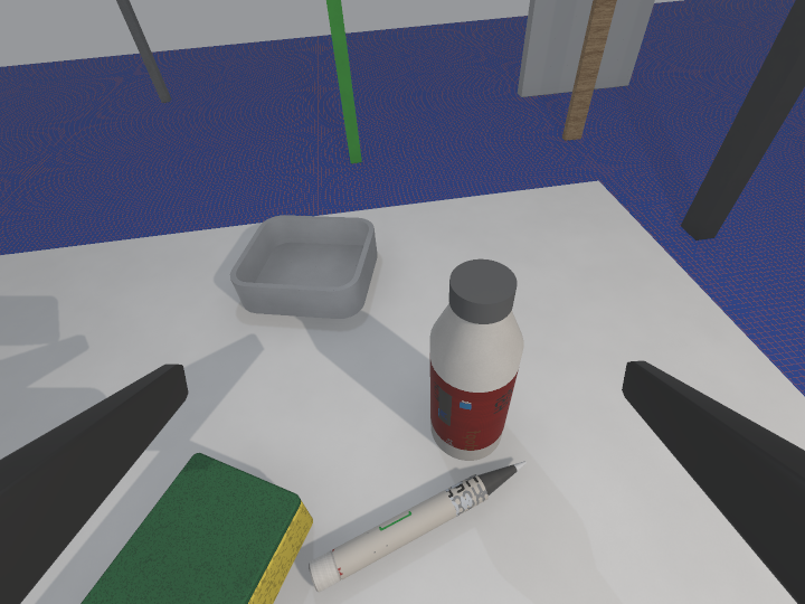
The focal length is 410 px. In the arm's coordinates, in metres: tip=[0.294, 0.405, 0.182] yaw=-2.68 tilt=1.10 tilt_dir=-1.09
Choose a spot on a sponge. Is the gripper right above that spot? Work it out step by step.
Sponge: at (209, 541)
Going straight down, the gripper lands at: (420, 561)
Offset right in the image ≈ -0.103 m
Offset up in the image ≈ 0.001 m
Image right, in the arm's axes = (cos(yaw), sin(yaw)) = (cos(-2.68), sin(-2.68)) = (-0.895, -0.445)
Image up, in the arm's axes = (-sin(yaw), cos(yaw)) = (0.445, -0.895)
Move = offset right · image right + offset up · image up = -0.103 · (-0.895, -0.445) + 0.001 · (0.445, -0.895) = (0.093, 0.045) m
Target = tip + move = (0.294, 0.405) + (0.093, 0.045) = (0.387, 0.450) m
Length of the move = √(0.093² + 0.045²) = 0.103 m
Lined up (within 0.02 m)? 0.103 ≥ 0.02, so no
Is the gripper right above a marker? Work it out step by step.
Marker: at (406, 527)
Going straight down, the gripper lands at: (420, 561)
Offset right in the image ≈ -0.007 m
Offset up in the image ≈ 0.013 m
Image right, in the arm's axes = (cos(yaw), sin(yaw)) = (cos(-2.68), sin(-2.68)) = (-0.895, -0.445)
Image up, in the arm's axes = (-sin(yaw), cos(yaw)) = (0.445, -0.895)
Move = offset right · image right + offset up · image up = -0.007 · (-0.895, -0.445) + 0.013 · (0.445, -0.895) = (0.012, -0.009) m
Target = tip + move = (0.294, 0.405) + (0.012, -0.009) = (0.306, 0.396) m
Length of the move = √(0.012² + (-0.009)²) = 0.015 m
Lined up (within 0.02 m)? 0.015 < 0.02, so yes
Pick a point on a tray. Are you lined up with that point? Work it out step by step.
Tray: at (306, 263)
Going straight down, the gripper lands at: (420, 561)
Offset right in the image ≈ -0.103 m
Offset up in the image ≈ 0.257 m
Image right, in the arm's axes = (cos(yaw), sin(yaw)) = (cos(-2.68), sin(-2.68)) = (-0.895, -0.445)
Image up, in the arm's axes = (-sin(yaw), cos(yaw)) = (0.445, -0.895)
Move = offset right · image right + offset up · image up = -0.103 · (-0.895, -0.445) + 0.257 · (0.445, -0.895) = (0.207, -0.184) m
Target = tip + move = (0.294, 0.405) + (0.207, -0.184) = (0.501, 0.221) m
Length of the move = √(0.207² + (-0.184)²) = 0.277 m
Lined up (within 0.02 m)? 0.277 ≥ 0.02, so no
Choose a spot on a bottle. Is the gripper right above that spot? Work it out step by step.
Bottle: at (474, 360)
Going straight down, the gripper lands at: (420, 561)
Offset right in the image ≈ 0.030 m
Offset up in the image ≈ 0.060 m
Image right, in the arm's axes = (cos(yaw), sin(yaw)) = (cos(-2.68), sin(-2.68)) = (-0.895, -0.445)
Image up, in the arm's axes = (-sin(yaw), cos(yaw)) = (0.445, -0.895)
Move = offset right · image right + offset up · image up = 0.030 · (-0.895, -0.445) + 0.060 · (0.445, -0.895) = (0.000, -0.067) m
Target = tip + move = (0.294, 0.405) + (0.000, -0.067) = (0.294, 0.338) m
Length of the move = √(0.000² + (-0.067)²) = 0.067 m
Lined up (within 0.02 m)? 0.067 ≥ 0.02, so no
